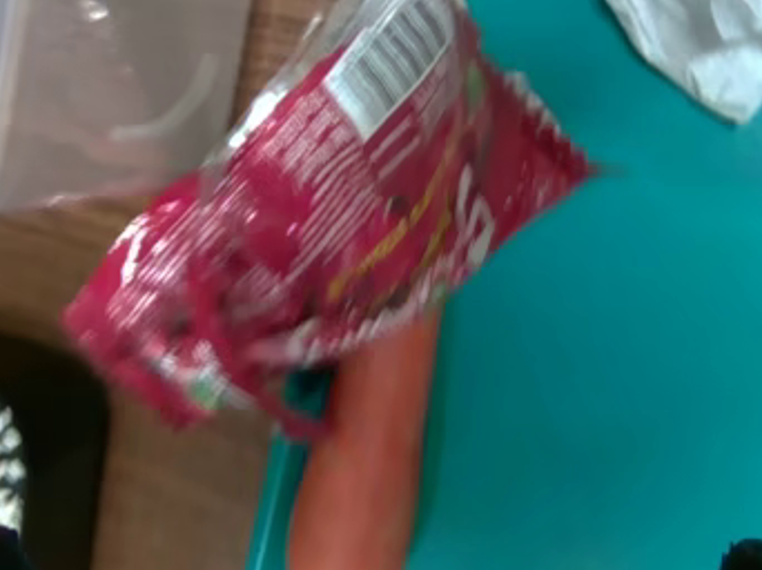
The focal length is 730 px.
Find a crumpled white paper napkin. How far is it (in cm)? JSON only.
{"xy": [731, 1], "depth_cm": 13.1}
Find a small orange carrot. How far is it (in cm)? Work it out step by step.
Position in the image: (357, 493)
Endpoints: (308, 458), (418, 476)
Span in the image = √((418 − 308)² + (476 − 458)²) = 111 px
Real span ≈ 2.8 cm
Depth = focal length × real span / span in the image = 730 × 2.8 / 111 = 18.4 cm
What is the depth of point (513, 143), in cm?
13.9
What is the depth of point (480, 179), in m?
0.14
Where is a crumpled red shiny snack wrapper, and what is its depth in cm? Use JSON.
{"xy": [328, 223], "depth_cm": 13.8}
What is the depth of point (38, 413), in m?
0.19
